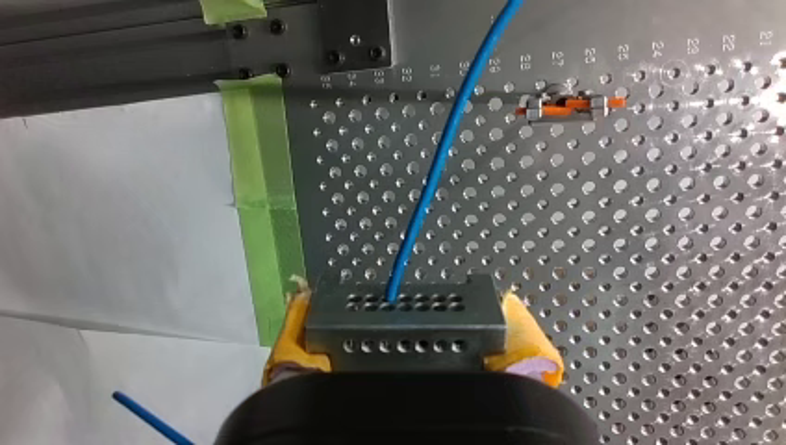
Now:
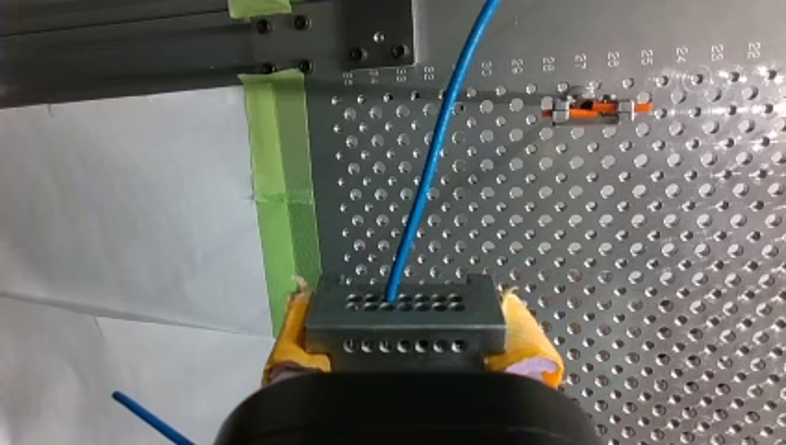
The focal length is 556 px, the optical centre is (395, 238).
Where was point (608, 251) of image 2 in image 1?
[592, 247]
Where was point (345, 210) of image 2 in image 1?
[328, 214]
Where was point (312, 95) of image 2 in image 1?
[290, 100]
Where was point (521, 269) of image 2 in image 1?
[506, 268]
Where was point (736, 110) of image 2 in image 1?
[714, 103]
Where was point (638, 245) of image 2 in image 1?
[621, 241]
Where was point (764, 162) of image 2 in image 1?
[743, 154]
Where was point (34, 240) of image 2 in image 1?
[14, 254]
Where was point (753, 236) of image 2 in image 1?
[735, 228]
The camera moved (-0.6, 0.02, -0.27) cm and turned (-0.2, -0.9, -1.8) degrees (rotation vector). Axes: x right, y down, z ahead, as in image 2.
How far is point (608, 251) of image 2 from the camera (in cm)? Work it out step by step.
Match in image 1: (592, 247)
Lens distortion: small
With the camera's turn undone = (592, 247) rotated by (0.2, 0.9, 1.8) degrees = (602, 251)
Shift in x = 602 - 608 = -6 px, too small to triangulate
Depth ≈ 38.9 cm
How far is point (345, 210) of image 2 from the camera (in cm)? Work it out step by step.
Match in image 1: (328, 214)
Lens distortion: small
With the camera's turn undone = (328, 214) rotated by (0.2, 0.9, 1.8) degrees = (338, 210)
Shift in x = 338 - 345 = -7 px, too small to triangulate
Depth ≈ 43.1 cm
